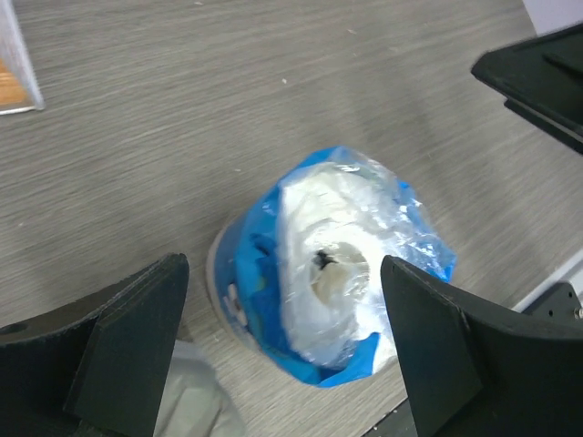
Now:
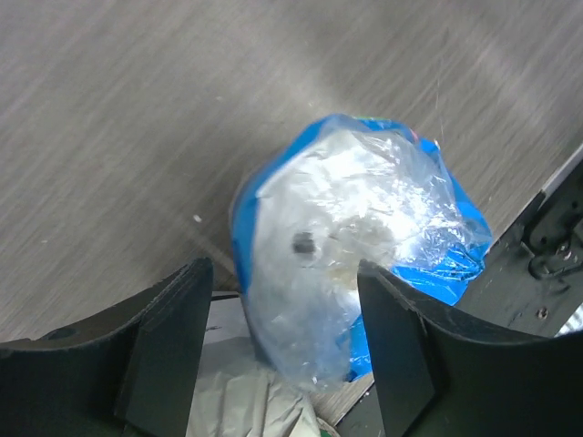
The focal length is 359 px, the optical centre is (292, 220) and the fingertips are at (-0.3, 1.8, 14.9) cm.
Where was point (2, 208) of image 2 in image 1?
[0, 178]
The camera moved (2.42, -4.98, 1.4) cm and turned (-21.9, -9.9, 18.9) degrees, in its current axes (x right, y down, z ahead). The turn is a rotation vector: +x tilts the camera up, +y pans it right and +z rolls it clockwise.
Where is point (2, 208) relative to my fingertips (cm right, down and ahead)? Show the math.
Same point in image 1: (0, 178)
Lens distortion: small
Corrected for the turn = (0, 178) rotated by (21.9, 9.9, -18.9) degrees = (56, 130)
Parallax in y = 130 − 208 = -78 px
Pixels from centre = 130 − 220 = -90 px
Depth = (focal length × move down − pixels from centre × move ahead) / parallax = (359 × (-4.98) − (-90) × 1.4) / (-78) = (-1787.82 − (-126)) / (-78) = -1661.82 / (-78) = 21.3 cm
Right of the camera ≈ -17.5 cm
Down from the camera ≈ -0.7 cm
From the fingertips = (right, down, depth) − fingertips = (-17.5, -0.7, 21.3) − (-0.3, 1.8, 14.9) = (-17.2, -2.5, 6.4) cm
Would the fingertips close on that exact spot? no
